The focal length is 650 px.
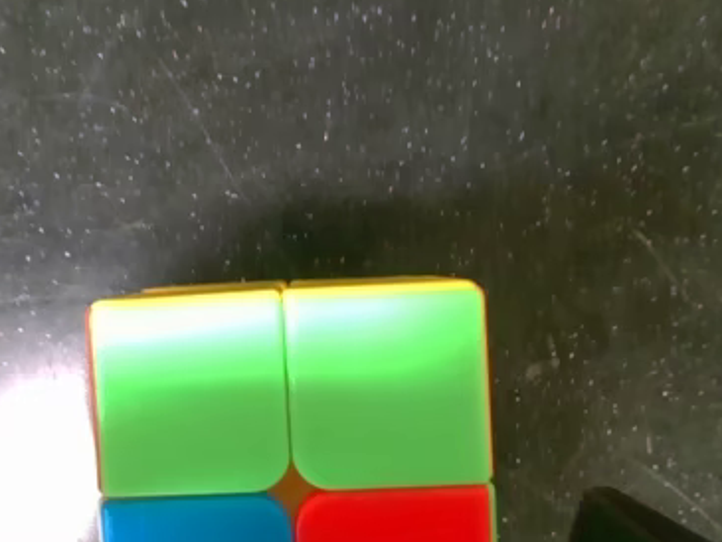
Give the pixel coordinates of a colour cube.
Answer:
(291,455)

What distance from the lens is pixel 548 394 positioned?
135 mm

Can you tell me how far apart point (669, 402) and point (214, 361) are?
0.098 m

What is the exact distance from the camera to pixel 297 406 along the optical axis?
0.262ft

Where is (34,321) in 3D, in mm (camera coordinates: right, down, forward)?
(-67, 10, 125)

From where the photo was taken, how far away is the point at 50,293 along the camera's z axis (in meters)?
0.125

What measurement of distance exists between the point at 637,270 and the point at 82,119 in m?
0.115

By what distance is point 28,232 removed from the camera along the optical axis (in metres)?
0.125

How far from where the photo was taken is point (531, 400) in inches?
5.29

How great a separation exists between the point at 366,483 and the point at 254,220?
64 millimetres

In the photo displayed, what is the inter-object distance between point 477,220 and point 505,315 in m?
0.020

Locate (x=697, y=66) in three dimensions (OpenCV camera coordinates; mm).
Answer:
(64, -39, 137)

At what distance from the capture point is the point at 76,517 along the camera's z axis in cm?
12.6

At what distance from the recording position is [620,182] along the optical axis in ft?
0.445

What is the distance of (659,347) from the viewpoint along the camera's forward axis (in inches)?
5.37
